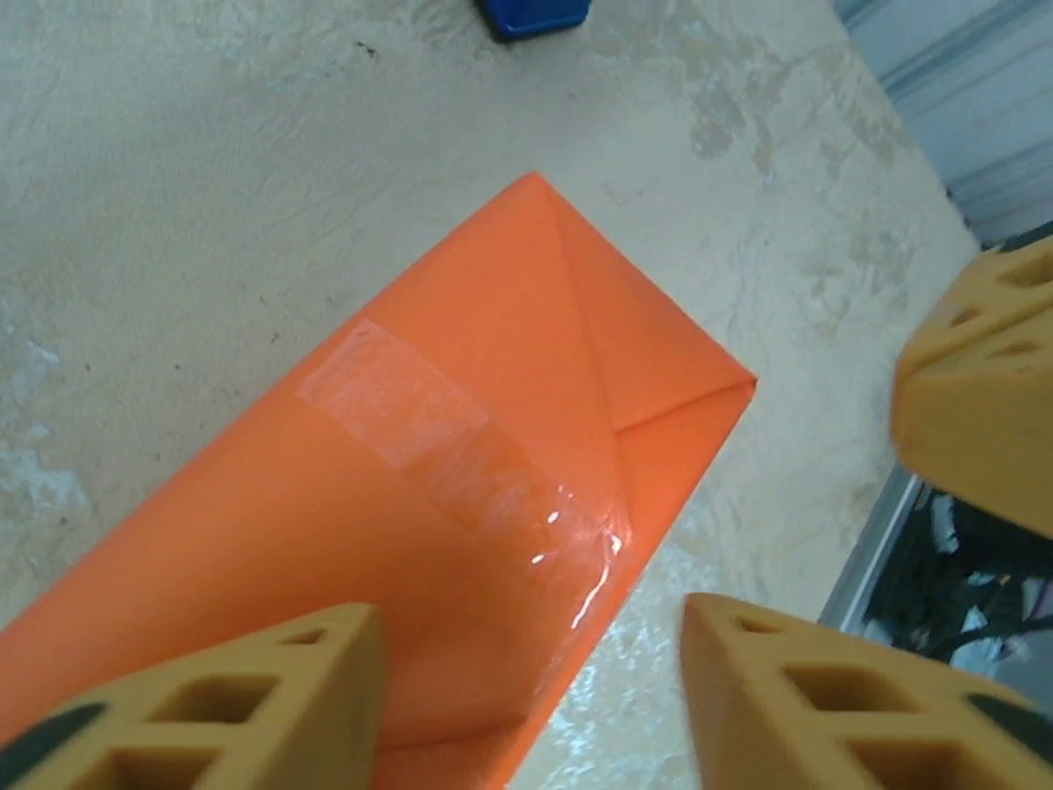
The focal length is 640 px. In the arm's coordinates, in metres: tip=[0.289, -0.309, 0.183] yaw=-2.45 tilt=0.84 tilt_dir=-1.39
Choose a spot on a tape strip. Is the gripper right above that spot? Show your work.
Tape strip: pixel (431, 432)
Going straight down, the gripper lands at: (490, 617)
Error right in the picture ≈ -0.012 m
Error up in the picture ≈ 0.029 m
Picture right, in the arm's axes = (cos(yaw), sin(yaw)) = (cos(-2.45), sin(-2.45)) = (-0.770, -0.638)
Picture up, in the arm's axes = (-sin(yaw), cos(yaw)) = (0.638, -0.770)
Move = error right * picture right + error up * picture up = -0.012 * (-0.770, -0.638) + 0.029 * (0.638, -0.770) = (0.028, -0.015) m
Target = tip + move = (0.289, -0.309) + (0.028, -0.015) = (0.317, -0.324) m
Distance to move = sqrt(0.028^2 + (-0.015)^2) = 0.032 m
Lined up (within 0.02 m)? 0.032 >= 0.02, so no
